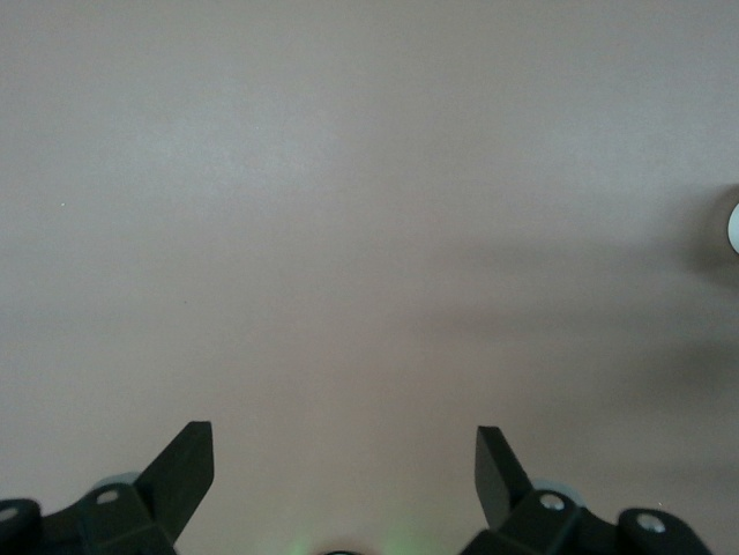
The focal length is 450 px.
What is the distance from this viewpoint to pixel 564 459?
0.643 m

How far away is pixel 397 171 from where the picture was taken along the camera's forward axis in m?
0.581

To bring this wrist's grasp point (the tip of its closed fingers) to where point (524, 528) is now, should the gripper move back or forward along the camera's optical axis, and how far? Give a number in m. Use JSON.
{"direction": "back", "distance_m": 0.063}

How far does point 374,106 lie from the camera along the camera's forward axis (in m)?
0.569

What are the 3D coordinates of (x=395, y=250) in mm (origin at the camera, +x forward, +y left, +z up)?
(598, -30, 43)

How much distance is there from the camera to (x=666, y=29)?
1.799 ft

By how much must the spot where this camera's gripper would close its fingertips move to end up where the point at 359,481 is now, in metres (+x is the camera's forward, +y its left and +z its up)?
(0.491, 0.009, -0.230)

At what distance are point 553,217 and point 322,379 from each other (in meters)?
0.383

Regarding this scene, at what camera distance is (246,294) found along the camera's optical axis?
61.2 cm

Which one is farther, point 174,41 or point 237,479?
point 237,479

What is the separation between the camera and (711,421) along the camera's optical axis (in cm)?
62.8

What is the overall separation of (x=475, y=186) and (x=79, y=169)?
52.3 cm

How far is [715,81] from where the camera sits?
0.557 meters

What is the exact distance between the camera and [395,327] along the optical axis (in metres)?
0.616

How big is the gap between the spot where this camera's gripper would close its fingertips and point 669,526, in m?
0.101

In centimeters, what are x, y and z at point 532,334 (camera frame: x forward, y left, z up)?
(61.4, -22.0, -7.2)

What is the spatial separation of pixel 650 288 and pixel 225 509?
687 millimetres

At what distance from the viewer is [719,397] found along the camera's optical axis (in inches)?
24.52

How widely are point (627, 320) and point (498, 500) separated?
57.7cm

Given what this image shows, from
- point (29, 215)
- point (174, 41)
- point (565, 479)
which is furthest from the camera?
point (565, 479)

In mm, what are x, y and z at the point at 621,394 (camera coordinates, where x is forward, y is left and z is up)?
(626, -350, -158)

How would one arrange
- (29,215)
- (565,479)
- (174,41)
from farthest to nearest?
(565,479) > (29,215) > (174,41)

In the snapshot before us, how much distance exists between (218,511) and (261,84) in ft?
2.004

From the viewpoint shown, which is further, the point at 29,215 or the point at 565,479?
the point at 565,479

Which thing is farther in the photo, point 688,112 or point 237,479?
point 237,479

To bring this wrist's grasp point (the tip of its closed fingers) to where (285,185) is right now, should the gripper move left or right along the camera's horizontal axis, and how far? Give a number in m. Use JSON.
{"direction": "left", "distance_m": 0.104}

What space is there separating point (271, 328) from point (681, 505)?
0.647 m
